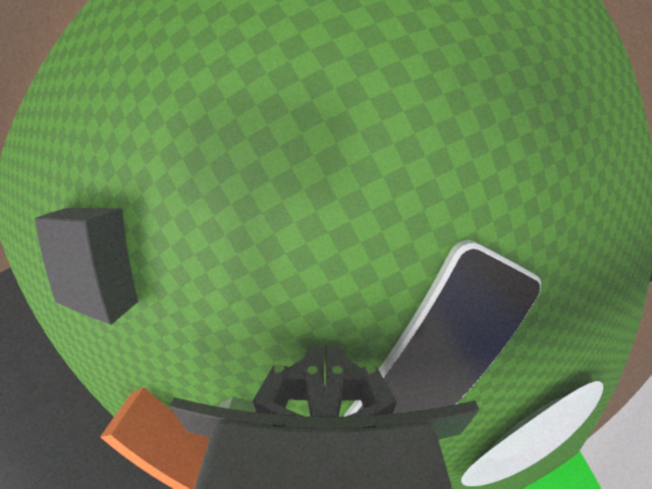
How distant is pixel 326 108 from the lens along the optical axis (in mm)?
97

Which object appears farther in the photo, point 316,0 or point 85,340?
point 85,340

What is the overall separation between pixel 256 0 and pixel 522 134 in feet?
0.47

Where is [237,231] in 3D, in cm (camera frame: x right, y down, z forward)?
(-4.0, -0.6, 11.4)

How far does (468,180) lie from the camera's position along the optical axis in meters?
0.10

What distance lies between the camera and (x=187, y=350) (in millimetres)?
139

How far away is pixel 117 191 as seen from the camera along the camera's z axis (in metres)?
0.11

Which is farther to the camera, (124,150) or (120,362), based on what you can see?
(120,362)

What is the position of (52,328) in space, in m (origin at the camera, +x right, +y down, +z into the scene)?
(-0.286, 0.088, 0.152)

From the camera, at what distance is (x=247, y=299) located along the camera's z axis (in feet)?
0.41

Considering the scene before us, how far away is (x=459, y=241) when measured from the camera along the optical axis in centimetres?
11.2

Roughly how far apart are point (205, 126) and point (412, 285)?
0.12m

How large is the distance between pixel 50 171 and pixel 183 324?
152 mm

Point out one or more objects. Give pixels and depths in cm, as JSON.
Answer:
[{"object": "phone", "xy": [457, 328], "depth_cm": 11.8}, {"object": "plate", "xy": [534, 436], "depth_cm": 17.6}, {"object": "block", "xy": [157, 440], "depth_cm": 13.4}, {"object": "box", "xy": [88, 261], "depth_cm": 9.1}]

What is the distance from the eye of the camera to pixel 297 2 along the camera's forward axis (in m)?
0.08

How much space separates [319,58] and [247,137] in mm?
46

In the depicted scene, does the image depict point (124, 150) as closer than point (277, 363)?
Yes

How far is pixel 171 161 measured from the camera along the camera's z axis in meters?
0.10
